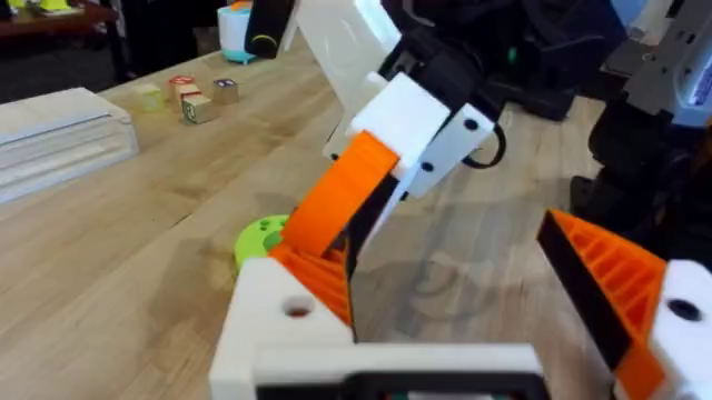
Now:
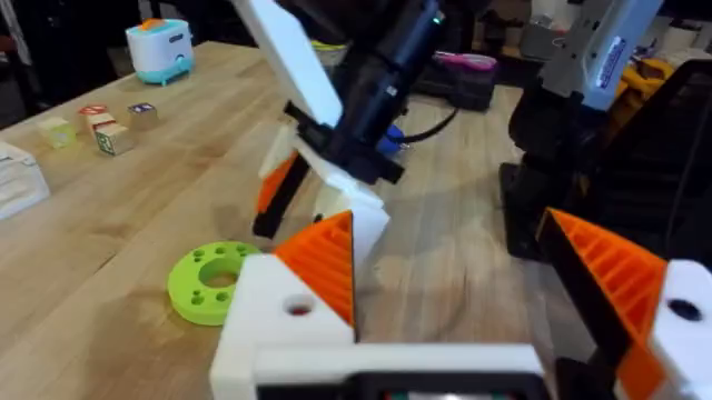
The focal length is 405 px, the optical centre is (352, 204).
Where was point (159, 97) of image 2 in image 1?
[240, 74]
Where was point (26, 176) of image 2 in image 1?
[121, 133]
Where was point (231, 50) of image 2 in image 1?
hidden
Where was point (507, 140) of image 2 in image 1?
[585, 153]
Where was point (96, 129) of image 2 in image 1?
[183, 98]
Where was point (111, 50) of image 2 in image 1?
[196, 30]
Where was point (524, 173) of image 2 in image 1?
[598, 188]
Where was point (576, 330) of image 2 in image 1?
hidden
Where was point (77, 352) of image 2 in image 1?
[151, 294]
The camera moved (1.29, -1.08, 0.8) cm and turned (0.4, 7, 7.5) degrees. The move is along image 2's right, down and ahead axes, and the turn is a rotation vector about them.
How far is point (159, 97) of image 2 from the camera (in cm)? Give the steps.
Same point in image 1: (240, 74)
Lens distortion: small
Without the rotation = (240, 74) rotated by (-0.4, -7, -7.5) degrees = (168, 91)
Parallax in x = 168 - 159 = 9 px, too small to triangulate
Depth ≈ 70.9 cm
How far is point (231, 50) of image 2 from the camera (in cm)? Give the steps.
Same point in image 1: hidden, so can't triangulate
Depth ≈ 96.3 cm
